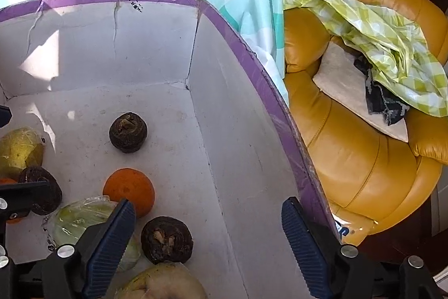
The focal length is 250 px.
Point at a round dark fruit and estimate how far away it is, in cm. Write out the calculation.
Location: (127, 131)
Endpoints: (117, 148), (139, 116)
Span in pixels = √((139 − 117)² + (148 − 116)²) = 39 px
True span ≈ 3.6 cm
Distance from the camera = focal length × true span ÷ span in pixels = 250 × 3.6 ÷ 39 = 23.1 cm
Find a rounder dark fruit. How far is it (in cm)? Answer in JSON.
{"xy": [34, 173], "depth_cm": 15.8}
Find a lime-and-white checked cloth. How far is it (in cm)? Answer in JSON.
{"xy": [390, 40], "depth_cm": 66.2}
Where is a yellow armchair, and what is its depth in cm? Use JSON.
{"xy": [375, 178], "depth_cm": 64.5}
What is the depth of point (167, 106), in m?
0.270
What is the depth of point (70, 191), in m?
0.188
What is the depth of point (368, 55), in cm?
72.2
